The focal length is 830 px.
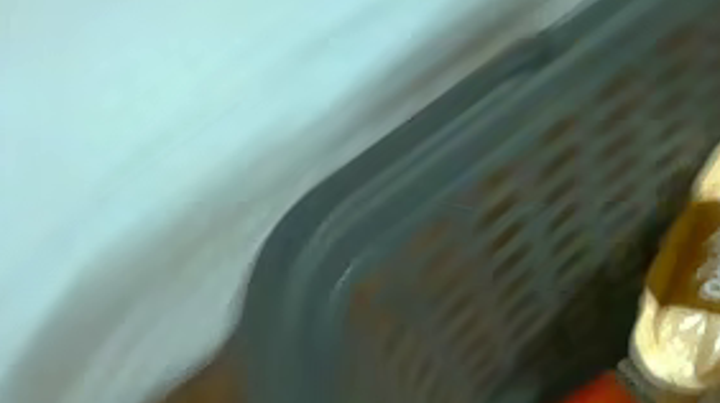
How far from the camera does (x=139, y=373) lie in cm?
57.3

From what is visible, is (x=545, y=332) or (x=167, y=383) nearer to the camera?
(x=545, y=332)

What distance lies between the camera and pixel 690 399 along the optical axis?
44.4cm

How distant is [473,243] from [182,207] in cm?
19.3

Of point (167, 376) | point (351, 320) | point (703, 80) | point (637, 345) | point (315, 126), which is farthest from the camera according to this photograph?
point (167, 376)

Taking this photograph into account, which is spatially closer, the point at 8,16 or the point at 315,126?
the point at 8,16

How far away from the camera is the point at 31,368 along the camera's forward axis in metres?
0.511

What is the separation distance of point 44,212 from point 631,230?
313 mm

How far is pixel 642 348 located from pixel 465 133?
0.178m

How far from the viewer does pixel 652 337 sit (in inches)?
16.85

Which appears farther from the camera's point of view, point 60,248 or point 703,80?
point 60,248

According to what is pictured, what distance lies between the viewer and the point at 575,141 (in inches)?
14.47

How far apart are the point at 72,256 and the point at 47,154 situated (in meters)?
0.077

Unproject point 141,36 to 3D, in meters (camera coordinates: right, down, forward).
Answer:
(-0.103, -0.078, 0.397)

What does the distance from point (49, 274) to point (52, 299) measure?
21mm

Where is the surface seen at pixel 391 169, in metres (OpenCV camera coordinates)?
(0.013, -0.013, 0.324)

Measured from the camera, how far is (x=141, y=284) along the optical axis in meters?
0.514

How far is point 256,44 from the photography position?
0.437 m

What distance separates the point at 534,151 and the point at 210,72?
178mm

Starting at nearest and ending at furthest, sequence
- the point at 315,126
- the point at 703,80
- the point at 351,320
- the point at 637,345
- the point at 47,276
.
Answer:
the point at 351,320 < the point at 703,80 < the point at 637,345 < the point at 47,276 < the point at 315,126

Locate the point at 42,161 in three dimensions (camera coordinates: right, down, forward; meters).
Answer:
(-0.155, -0.020, 0.415)

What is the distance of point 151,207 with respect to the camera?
475mm

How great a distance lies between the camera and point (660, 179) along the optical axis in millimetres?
437
